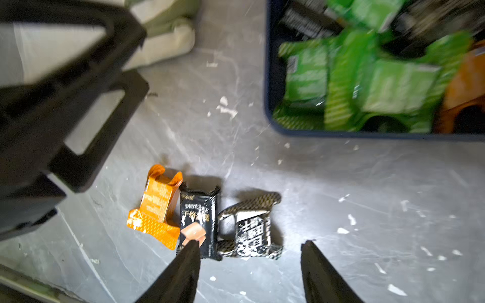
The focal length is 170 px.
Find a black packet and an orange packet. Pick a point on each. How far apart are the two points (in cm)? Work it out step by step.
Black packet: at (199, 203), depth ≈ 17.9 cm
Orange packet: at (147, 218), depth ≈ 19.8 cm
Gap across the image ≈ 6.9 cm
Depth gap = 19.8 - 17.9 = 1.9 cm
Straight-line distance = √(gap across the image² + depth gap²) = √(6.9² + 1.9²) = 7.2 cm
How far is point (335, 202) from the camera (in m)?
0.17
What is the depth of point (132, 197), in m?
0.21
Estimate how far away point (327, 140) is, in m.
0.17
